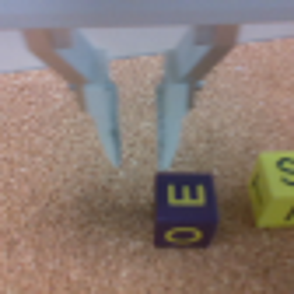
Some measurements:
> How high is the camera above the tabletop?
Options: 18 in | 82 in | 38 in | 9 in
9 in
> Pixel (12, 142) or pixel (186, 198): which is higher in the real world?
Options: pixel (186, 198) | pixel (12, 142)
pixel (186, 198)
